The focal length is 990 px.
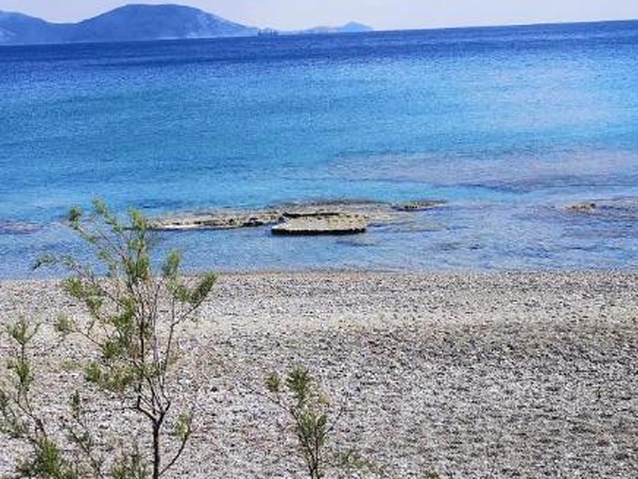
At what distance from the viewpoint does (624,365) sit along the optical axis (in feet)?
52.9

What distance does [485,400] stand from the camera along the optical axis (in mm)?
14647

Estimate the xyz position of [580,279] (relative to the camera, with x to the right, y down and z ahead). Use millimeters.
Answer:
(5885, 887, 23028)

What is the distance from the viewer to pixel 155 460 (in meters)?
7.41

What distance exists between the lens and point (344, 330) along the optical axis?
18.4 metres

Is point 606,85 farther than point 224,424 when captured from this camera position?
Yes

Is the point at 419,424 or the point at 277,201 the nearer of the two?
the point at 419,424

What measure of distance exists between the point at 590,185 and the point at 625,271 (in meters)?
13.6

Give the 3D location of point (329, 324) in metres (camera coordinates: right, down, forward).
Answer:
(0.19, 1.62, 18.97)

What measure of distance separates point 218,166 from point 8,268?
1885 centimetres

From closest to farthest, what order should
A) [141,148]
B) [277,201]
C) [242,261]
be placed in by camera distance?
1. [242,261]
2. [277,201]
3. [141,148]

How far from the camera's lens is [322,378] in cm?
1563

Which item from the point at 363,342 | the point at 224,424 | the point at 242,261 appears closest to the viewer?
the point at 224,424

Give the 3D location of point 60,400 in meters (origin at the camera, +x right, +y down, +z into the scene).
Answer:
(-3.88, 2.42, 14.59)

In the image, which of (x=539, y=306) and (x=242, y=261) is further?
(x=242, y=261)

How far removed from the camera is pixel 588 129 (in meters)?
52.9

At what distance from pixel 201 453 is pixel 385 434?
250cm

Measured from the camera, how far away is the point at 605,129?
5267 cm

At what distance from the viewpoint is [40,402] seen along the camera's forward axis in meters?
14.5

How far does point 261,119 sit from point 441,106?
13.2 meters

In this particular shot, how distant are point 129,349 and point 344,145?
43.2 m

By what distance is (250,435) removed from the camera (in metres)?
13.3

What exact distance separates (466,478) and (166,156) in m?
37.9
